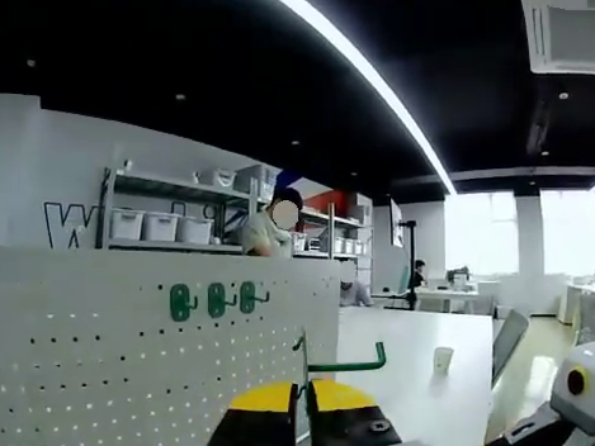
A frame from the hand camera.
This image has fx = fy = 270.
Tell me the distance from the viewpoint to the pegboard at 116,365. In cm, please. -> Maybe 20.4 cm.
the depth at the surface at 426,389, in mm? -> 588 mm from the camera.
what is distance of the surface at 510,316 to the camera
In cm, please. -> It's about 85.7 cm away.
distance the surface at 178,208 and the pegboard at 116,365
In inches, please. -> Roughly 114.3 in.
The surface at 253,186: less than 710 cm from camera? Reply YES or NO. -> YES.
